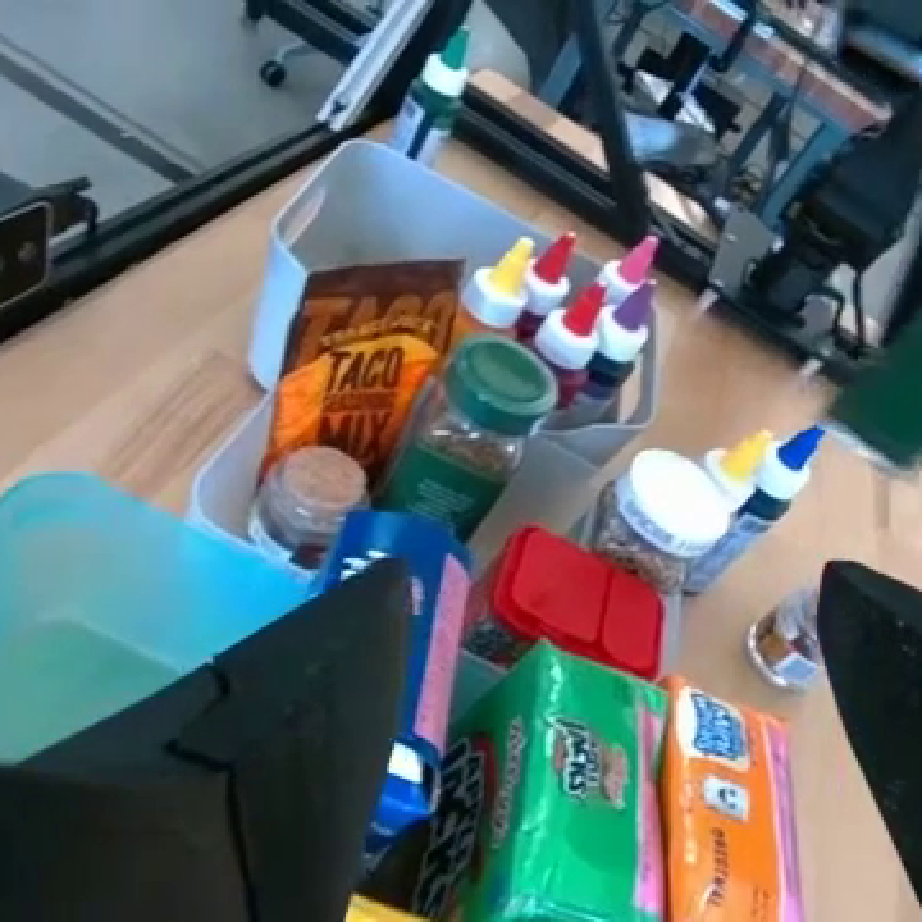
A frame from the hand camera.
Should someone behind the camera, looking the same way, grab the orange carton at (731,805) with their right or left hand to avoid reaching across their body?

Right.

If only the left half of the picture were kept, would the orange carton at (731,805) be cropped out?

Yes.

